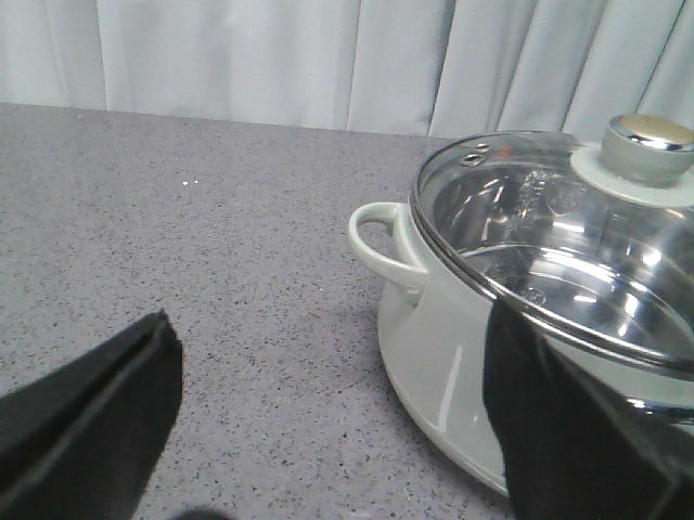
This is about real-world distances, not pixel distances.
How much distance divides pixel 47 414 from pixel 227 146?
0.622 metres

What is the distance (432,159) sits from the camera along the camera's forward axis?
1.175ft

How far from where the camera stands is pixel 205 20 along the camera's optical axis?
0.663 metres

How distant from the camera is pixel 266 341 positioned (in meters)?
0.394

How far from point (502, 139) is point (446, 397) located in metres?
0.206

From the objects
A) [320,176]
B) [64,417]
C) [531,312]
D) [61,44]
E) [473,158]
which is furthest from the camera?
[61,44]

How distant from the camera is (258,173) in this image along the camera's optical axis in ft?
2.018

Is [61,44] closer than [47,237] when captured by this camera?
No

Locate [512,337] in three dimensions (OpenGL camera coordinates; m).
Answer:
(0.032, -0.020, -0.105)

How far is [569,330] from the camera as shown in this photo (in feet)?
0.752

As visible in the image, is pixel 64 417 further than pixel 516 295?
No

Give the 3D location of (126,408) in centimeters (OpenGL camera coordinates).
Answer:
(-3.5, -2.7, -8.4)

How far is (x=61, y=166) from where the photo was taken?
584 millimetres

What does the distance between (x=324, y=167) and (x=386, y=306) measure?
0.335m

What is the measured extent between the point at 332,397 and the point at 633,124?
0.244 metres

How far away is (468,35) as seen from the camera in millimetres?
683

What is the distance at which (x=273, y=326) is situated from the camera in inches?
16.09

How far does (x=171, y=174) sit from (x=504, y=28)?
45.4 centimetres

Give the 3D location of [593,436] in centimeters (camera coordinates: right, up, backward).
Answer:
(3.6, -2.9, -7.8)

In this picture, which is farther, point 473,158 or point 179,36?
point 179,36

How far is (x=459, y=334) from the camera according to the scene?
0.269 metres

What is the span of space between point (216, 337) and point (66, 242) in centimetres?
18.4

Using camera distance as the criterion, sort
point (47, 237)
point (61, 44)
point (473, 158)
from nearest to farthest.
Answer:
point (473, 158) < point (47, 237) < point (61, 44)
